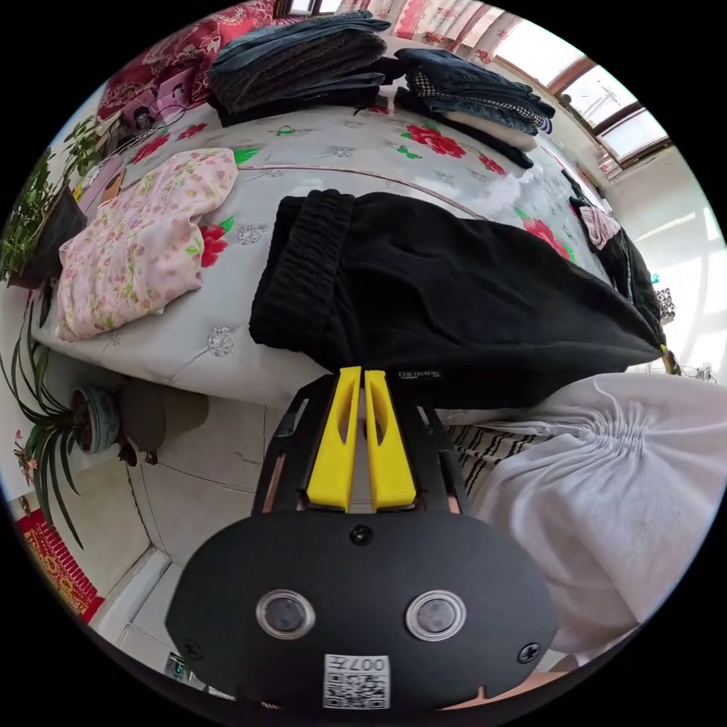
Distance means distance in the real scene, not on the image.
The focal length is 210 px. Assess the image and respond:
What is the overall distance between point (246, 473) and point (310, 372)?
45.27 inches

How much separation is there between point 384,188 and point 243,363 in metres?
0.395

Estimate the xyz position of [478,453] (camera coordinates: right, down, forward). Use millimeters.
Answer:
(162, 121, 270)

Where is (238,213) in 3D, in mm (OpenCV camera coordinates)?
(-220, -266, 267)

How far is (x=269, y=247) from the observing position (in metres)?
0.275

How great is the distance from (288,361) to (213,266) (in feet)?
0.652

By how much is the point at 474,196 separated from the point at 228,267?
538 mm

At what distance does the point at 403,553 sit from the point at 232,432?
130.1 cm

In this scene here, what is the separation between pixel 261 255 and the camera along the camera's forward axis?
273mm

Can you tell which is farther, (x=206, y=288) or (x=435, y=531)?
(x=206, y=288)

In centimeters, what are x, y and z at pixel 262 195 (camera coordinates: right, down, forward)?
(-18.5, -30.8, 27.6)

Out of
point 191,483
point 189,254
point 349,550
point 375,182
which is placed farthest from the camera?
point 191,483

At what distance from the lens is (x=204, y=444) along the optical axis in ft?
3.241

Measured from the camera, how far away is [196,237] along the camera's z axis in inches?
8.42

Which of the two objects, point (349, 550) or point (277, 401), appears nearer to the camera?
point (349, 550)

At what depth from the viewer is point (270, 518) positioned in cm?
4.9

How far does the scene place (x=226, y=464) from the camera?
1.011m

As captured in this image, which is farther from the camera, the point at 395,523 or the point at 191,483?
the point at 191,483

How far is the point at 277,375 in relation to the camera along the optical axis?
0.267 m

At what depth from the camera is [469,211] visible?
0.355 metres

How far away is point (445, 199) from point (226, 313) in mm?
465

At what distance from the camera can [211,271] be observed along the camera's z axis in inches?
9.97

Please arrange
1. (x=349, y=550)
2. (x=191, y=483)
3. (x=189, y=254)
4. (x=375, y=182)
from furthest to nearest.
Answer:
(x=191, y=483) > (x=375, y=182) > (x=189, y=254) > (x=349, y=550)
